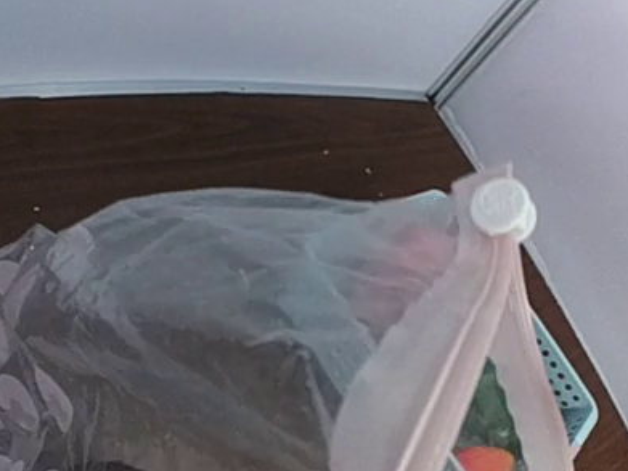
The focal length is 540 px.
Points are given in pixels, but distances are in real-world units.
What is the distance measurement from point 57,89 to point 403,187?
42.6cm

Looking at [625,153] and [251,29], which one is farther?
[625,153]

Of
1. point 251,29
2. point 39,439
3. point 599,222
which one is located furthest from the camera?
point 599,222

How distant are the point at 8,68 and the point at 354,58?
44.2cm

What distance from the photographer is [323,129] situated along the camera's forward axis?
2.182ft

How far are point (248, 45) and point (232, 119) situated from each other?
9.3cm

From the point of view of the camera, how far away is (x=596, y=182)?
0.682 metres

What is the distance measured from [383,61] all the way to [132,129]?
387 millimetres

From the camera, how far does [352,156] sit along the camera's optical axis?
0.662 metres

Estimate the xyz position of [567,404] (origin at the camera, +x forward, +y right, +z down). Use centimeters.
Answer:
(50.2, 26.3, 17.7)

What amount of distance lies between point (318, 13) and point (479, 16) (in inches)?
11.01

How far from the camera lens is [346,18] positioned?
2.094ft

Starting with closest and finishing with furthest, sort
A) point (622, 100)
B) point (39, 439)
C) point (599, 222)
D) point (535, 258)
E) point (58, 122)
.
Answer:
1. point (39, 439)
2. point (58, 122)
3. point (622, 100)
4. point (599, 222)
5. point (535, 258)

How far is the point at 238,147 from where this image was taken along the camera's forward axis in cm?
57.8

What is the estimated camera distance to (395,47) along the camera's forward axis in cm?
72.7

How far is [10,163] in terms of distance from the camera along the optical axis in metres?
0.435

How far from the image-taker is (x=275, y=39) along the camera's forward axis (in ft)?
2.022

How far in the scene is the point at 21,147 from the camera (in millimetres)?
450

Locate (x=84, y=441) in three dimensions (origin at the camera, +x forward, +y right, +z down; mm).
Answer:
(290, -140, 121)

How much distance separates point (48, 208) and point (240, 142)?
22.6cm

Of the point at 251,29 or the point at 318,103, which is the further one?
the point at 318,103

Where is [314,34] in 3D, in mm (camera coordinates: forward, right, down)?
(639, -3, -248)
